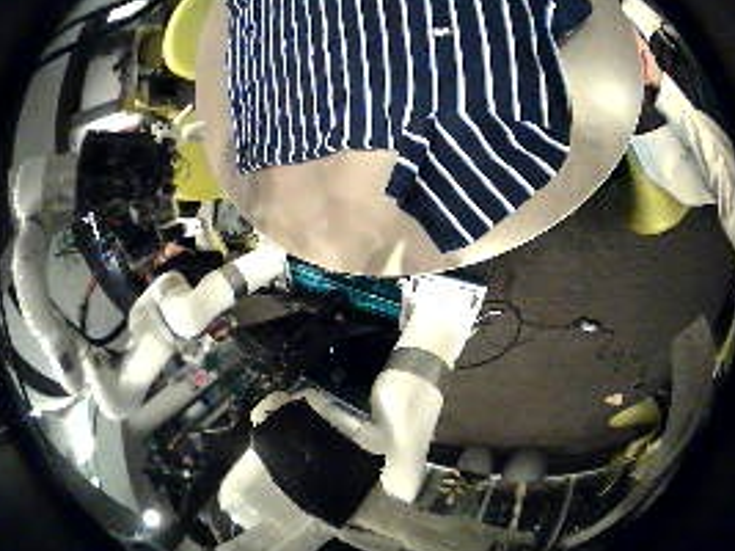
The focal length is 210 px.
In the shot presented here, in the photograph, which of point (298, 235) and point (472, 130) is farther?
point (298, 235)

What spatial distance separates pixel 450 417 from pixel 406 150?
98.03 inches

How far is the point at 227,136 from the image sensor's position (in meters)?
0.342

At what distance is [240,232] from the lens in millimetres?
1400

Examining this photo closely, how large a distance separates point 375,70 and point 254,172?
0.305 m

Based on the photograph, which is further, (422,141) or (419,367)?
(419,367)

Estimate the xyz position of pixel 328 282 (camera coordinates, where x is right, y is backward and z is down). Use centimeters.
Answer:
(-9.4, -50.3, 1.8)

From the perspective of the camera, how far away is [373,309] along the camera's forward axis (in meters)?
0.474

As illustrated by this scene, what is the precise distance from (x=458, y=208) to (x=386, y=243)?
11.4cm

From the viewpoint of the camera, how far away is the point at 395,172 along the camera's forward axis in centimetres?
19.4

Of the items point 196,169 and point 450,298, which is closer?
point 450,298

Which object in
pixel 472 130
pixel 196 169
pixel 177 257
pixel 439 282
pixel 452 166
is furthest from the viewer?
pixel 177 257

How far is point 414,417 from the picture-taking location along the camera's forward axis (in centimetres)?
20.4

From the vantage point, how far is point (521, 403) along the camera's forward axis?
131.1 centimetres

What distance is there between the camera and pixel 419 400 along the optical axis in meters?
0.218

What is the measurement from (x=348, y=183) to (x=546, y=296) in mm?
1152

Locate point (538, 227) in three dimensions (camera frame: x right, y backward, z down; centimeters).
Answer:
(18.8, -18.3, -4.7)

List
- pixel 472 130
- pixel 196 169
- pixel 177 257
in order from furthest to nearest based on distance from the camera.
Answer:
pixel 177 257 > pixel 196 169 > pixel 472 130

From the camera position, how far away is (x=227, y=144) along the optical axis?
35.4 cm

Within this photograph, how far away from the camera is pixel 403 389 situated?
228mm

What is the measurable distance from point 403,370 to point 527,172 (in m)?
0.261

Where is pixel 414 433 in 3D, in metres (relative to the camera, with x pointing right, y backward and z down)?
(0.049, -0.192, 0.171)

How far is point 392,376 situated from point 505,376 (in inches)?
59.76
